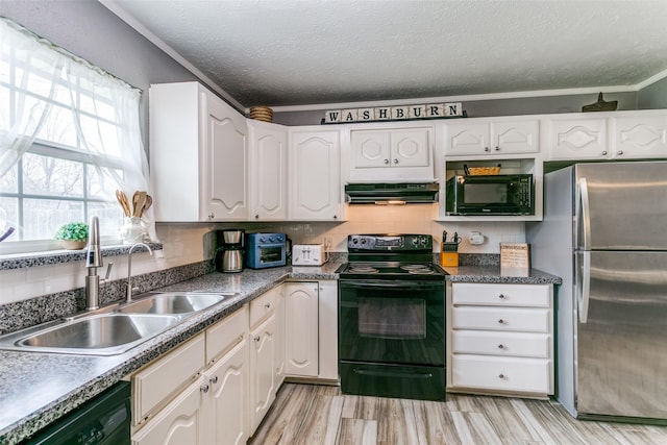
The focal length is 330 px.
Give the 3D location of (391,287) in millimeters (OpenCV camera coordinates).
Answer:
(409, 457, 2359)

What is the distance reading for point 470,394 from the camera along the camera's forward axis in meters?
2.43

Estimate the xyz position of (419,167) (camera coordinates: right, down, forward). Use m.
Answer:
(0.69, -0.44, 2.68)

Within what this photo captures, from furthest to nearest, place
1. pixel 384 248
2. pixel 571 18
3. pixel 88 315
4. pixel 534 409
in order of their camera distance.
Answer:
pixel 384 248, pixel 534 409, pixel 571 18, pixel 88 315

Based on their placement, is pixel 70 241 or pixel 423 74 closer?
pixel 70 241

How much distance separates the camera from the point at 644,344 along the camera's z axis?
2016mm

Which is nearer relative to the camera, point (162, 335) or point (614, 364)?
point (162, 335)

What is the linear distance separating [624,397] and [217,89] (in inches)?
140

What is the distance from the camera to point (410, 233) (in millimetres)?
2971

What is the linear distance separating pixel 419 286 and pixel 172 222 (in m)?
1.68

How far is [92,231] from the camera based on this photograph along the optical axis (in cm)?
141

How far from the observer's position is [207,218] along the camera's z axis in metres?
2.01

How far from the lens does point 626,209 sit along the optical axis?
199 cm

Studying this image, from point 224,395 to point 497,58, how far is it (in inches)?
102

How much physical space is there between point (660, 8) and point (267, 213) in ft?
8.68

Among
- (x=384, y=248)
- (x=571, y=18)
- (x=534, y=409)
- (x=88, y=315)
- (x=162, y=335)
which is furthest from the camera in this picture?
(x=384, y=248)

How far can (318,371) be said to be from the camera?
2.52m

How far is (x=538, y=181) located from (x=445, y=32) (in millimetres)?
1360

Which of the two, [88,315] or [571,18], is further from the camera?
[571,18]

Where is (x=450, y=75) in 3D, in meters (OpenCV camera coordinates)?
(0.88, -1.11, 2.51)

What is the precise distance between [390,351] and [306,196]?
4.55ft

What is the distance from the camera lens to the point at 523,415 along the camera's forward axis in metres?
2.17

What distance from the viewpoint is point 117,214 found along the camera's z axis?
1.82m
